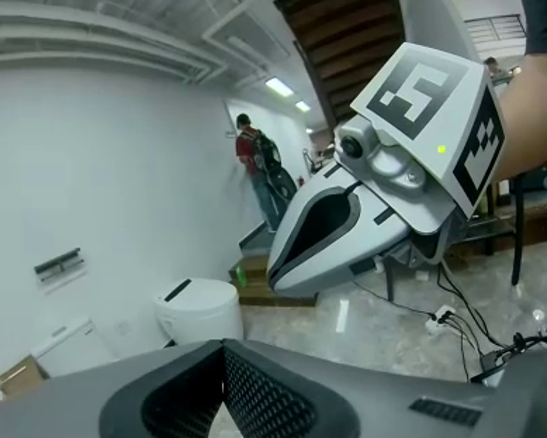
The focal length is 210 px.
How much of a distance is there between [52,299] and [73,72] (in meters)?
1.775

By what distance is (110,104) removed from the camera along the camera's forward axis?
136.8 centimetres

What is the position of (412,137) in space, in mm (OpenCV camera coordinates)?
(77, -44, 108)

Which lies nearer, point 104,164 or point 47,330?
point 47,330

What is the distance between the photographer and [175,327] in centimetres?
125.7

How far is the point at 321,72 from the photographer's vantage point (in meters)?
2.760

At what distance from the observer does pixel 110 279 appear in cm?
115.2

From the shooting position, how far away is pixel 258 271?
216.2 cm

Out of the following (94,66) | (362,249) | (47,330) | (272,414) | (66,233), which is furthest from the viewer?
(94,66)

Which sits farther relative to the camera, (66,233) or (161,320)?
(161,320)

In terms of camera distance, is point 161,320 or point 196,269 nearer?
point 161,320

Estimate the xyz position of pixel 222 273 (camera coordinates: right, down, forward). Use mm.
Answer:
(-549, 612, 2256)

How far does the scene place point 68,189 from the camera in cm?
99.4

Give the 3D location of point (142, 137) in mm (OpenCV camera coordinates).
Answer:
(-1150, -772, 1633)

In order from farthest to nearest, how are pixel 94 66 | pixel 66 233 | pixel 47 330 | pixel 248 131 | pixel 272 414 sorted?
pixel 248 131 → pixel 94 66 → pixel 66 233 → pixel 47 330 → pixel 272 414

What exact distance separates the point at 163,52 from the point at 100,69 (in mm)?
627

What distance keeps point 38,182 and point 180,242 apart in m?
1.248

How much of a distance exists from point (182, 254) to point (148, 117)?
138.7 cm

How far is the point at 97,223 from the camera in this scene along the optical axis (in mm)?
1152

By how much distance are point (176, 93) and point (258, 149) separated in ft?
3.978

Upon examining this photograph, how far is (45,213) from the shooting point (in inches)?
33.01

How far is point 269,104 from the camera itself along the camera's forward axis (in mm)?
4577

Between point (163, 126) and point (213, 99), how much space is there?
4.110 feet
